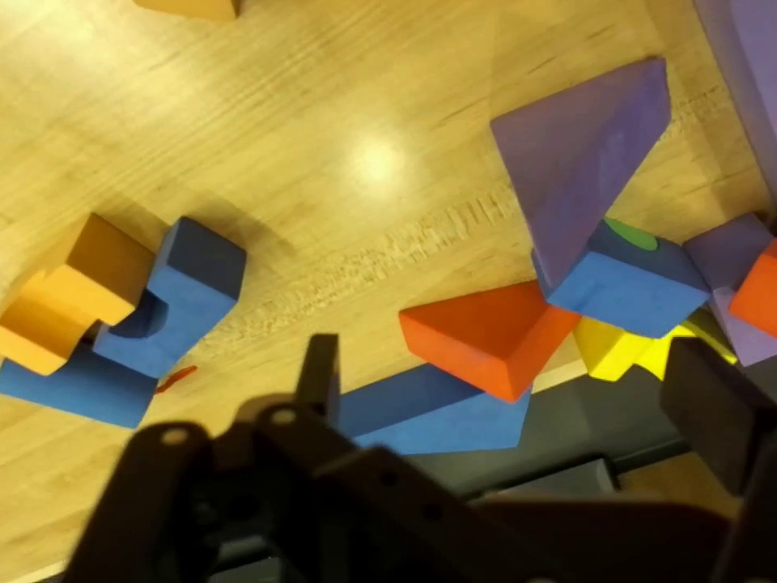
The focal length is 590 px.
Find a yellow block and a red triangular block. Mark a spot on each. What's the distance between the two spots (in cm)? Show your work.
Yellow block: pixel (612, 347), depth ≈ 32.1 cm
Red triangular block: pixel (482, 333), depth ≈ 31.5 cm
Difference in the image plane ≈ 7.1 cm
Depth difference = 32.1 - 31.5 = 0.6 cm
Total distance = sqrt(difference in the image plane^2 + depth difference^2) = sqrt(7.1^2 + 0.6^2) = 7.1 cm
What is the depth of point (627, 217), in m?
0.30
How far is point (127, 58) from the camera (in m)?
0.23
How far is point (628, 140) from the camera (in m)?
0.24
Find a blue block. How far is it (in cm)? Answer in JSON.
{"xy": [629, 278], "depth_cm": 28.3}
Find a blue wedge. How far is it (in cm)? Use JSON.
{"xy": [443, 420], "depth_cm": 35.6}
